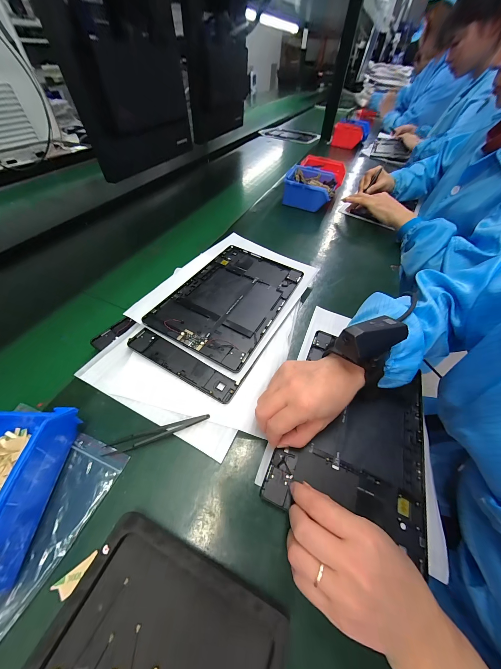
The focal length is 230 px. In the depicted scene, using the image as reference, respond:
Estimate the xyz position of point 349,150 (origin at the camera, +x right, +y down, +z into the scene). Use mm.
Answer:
(416, -768, 964)

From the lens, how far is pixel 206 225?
67.8 centimetres

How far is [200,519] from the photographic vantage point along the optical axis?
21.9 centimetres

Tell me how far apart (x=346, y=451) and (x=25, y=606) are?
0.30 m

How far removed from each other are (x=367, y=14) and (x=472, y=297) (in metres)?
1.28

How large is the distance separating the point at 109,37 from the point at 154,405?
756 mm

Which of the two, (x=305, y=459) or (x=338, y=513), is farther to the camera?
(x=305, y=459)

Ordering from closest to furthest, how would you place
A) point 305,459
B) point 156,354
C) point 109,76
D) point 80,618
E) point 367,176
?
point 80,618
point 305,459
point 156,354
point 109,76
point 367,176

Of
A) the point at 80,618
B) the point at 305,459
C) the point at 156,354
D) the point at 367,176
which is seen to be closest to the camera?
the point at 80,618

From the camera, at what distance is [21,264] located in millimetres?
457

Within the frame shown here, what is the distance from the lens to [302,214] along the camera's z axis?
2.128ft

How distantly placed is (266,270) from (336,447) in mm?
311

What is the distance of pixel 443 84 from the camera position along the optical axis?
0.87 metres

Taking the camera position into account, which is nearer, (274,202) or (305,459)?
(305,459)

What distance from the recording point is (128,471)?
237 millimetres

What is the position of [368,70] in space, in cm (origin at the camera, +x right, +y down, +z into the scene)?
(52.7, -117.5, 103.0)

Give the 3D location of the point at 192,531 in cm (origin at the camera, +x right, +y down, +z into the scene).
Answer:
(-5.4, 18.0, 21.2)

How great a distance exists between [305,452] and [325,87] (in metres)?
2.29

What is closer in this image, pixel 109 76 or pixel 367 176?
pixel 109 76

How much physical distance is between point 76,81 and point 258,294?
0.60 meters

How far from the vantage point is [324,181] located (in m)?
0.65

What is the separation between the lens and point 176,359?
302mm

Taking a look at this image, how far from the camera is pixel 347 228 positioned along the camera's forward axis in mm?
617
